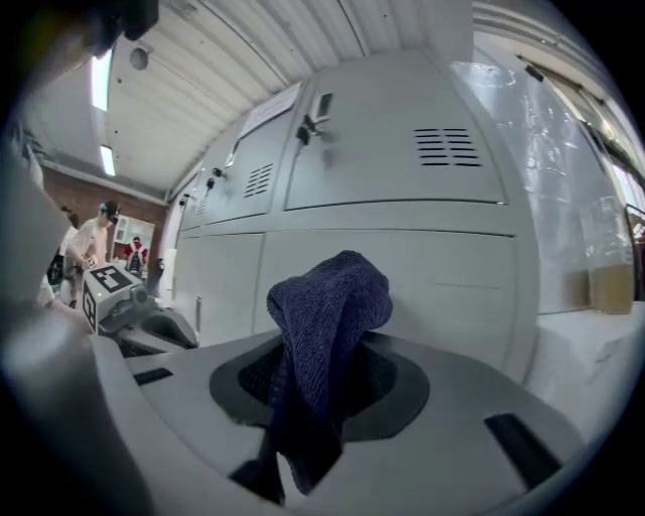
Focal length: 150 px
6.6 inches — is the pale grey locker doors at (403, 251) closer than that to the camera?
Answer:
Yep
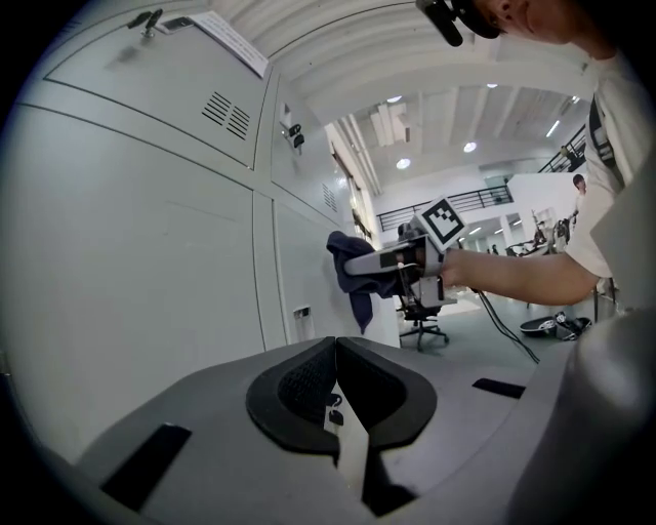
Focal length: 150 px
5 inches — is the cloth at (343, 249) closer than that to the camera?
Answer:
Nope
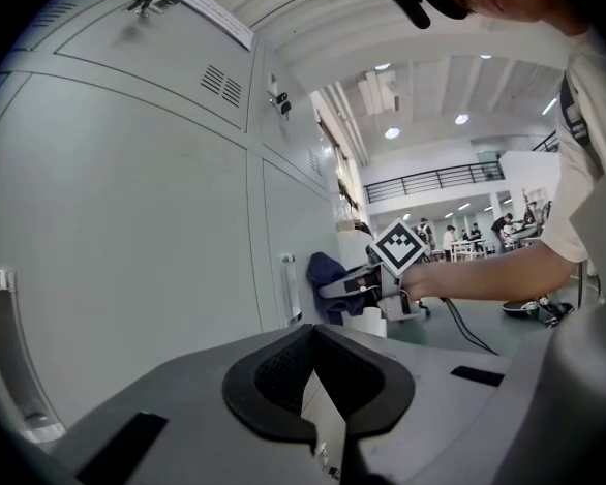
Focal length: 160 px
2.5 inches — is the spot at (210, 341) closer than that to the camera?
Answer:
Nope
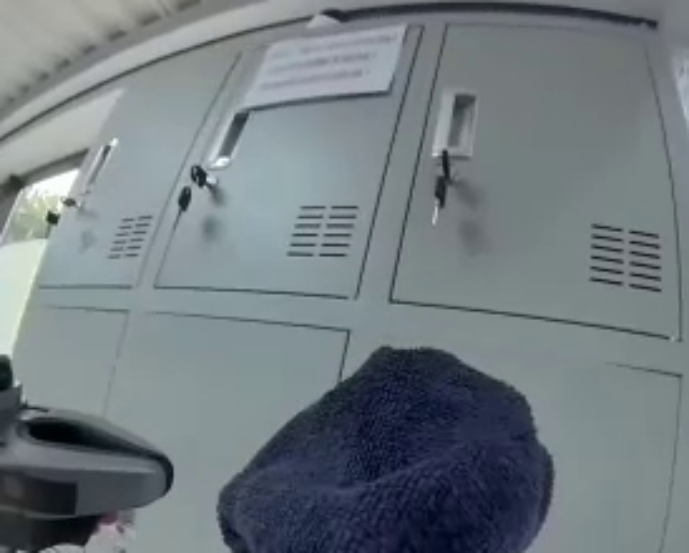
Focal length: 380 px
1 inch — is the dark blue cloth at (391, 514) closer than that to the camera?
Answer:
Nope
